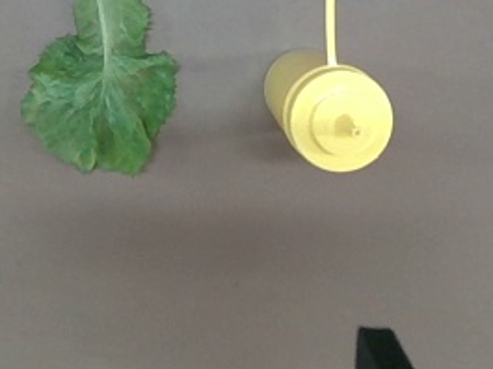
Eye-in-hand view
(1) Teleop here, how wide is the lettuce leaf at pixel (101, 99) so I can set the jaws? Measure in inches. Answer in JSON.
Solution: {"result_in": 4.3}
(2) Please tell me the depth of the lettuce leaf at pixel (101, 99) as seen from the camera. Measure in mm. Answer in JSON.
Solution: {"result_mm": 574}
